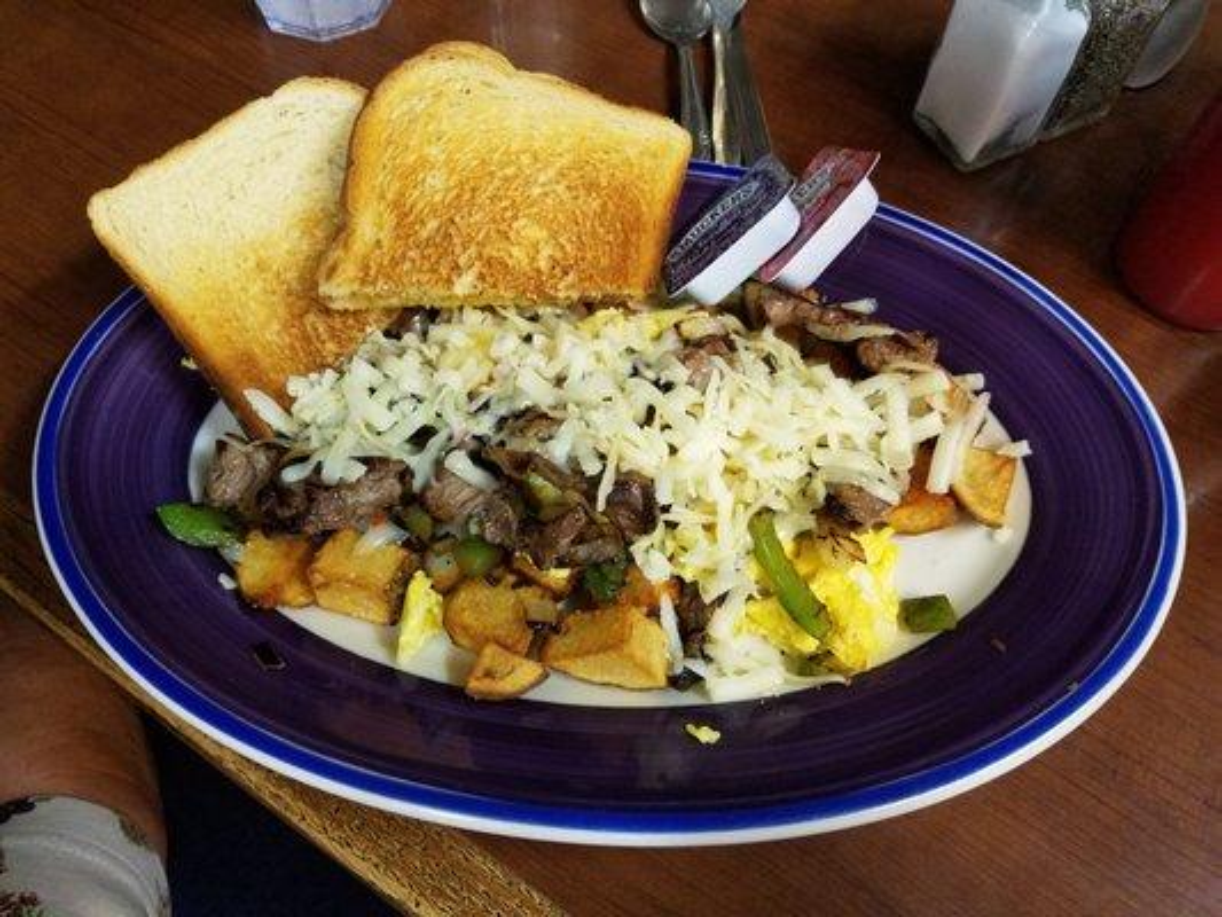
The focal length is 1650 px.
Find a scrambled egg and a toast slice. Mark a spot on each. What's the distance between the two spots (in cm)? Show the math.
Scrambled egg: at (842, 599), depth ≈ 44.5 cm
Toast slice: at (498, 189), depth ≈ 51.5 cm
Difference in the image plane ≈ 15.7 cm
Depth difference = 51.5 - 44.5 = 7.0 cm
Total distance = √(difference in the image plane² + depth difference²) = √(15.7² + 7.0²) = 17.2 cm
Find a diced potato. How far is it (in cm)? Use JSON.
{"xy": [611, 647], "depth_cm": 43.1}
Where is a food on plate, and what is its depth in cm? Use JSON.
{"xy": [537, 395], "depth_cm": 46.1}
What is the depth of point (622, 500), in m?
0.449
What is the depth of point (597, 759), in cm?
41.8
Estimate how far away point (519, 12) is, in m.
0.675
